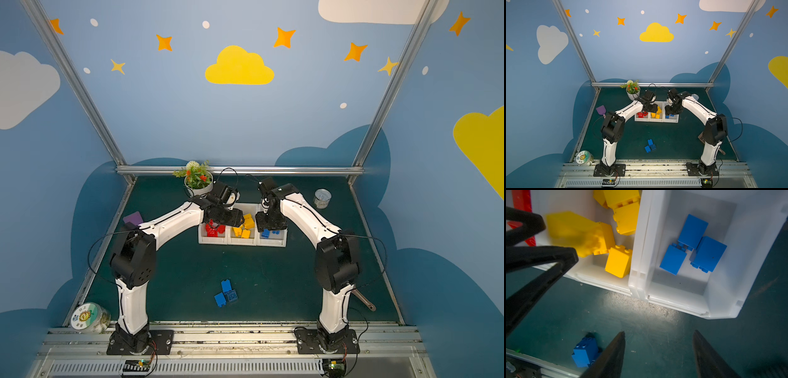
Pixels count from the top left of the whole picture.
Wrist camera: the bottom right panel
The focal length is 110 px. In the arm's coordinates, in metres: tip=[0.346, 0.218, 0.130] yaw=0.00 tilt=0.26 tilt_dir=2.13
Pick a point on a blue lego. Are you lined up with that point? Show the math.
Blue lego: at (585, 351)
Going straight down, the gripper lands at: (661, 299)
Offset right in the picture ~ -0.170 m
Offset up in the picture ~ -0.132 m
Picture right, in the arm's axes = (cos(yaw), sin(yaw)) = (cos(0.00), sin(0.00)) = (1.000, 0.000)
Picture up, in the arm's axes = (-sin(yaw), cos(yaw)) = (0.000, 1.000)
Move = offset right * picture right + offset up * picture up = -0.170 * (1.000, 0.000) + (-0.132) * (0.000, 1.000) = (-0.170, -0.132) m
Target = tip + move = (0.346, 0.218) + (-0.170, -0.132) = (0.176, 0.086) m
Length of the move = sqrt((-0.170)**2 + (-0.132)**2) = 0.215 m
Lined up (within 0.02 m)? 0.215 >= 0.02, so no
